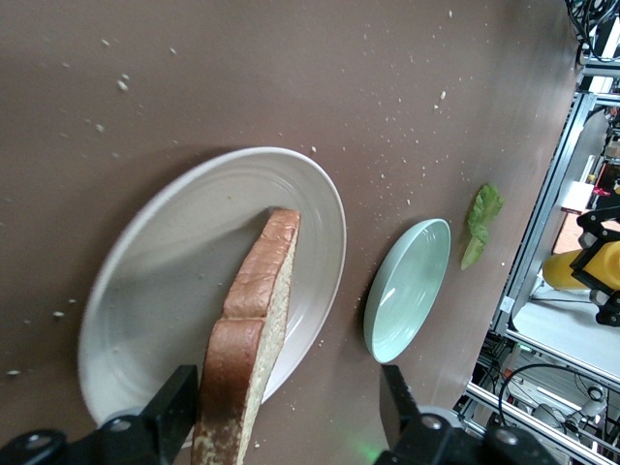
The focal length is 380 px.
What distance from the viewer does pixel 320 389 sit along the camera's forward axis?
43.0cm

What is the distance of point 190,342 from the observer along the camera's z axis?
0.237 metres

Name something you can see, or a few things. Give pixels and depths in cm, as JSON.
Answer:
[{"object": "beige plate", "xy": [185, 281], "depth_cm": 21.8}]

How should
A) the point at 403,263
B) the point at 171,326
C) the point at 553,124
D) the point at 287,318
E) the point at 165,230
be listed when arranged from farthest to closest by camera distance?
the point at 553,124 → the point at 403,263 → the point at 287,318 → the point at 171,326 → the point at 165,230

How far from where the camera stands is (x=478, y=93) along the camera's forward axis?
50.4cm

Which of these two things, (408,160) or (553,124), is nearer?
(408,160)

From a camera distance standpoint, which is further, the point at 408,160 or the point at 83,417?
the point at 408,160

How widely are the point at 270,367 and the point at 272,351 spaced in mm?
21

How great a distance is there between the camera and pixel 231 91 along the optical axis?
0.208 meters

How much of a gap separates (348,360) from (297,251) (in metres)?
0.231

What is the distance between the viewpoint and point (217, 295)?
24.3 cm

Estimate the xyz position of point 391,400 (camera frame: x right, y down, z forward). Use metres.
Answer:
(0.027, 0.056, 0.127)

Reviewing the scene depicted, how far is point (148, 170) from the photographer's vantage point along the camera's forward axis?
186 mm

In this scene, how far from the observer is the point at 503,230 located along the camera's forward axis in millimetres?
976

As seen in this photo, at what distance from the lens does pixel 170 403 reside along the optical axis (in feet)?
0.407

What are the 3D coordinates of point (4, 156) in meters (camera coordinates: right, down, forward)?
(-0.117, -0.030, 0.141)

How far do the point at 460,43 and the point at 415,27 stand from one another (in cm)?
11.4

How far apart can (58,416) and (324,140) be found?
23.6 cm
